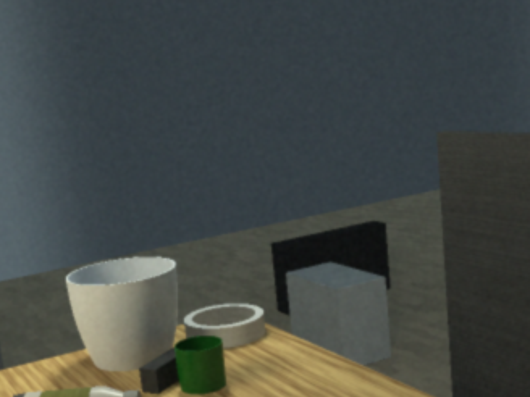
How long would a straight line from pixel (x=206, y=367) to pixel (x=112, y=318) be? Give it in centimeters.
12.9 cm
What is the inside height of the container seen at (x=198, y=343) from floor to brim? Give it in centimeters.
3.7 cm
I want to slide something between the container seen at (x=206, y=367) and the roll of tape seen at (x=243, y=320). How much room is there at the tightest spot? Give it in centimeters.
8.8 cm
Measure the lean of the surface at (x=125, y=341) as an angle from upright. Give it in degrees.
12°
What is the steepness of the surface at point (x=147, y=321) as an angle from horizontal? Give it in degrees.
82°
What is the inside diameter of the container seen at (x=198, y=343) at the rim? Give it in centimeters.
4.6 cm
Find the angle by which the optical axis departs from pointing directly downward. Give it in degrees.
81°
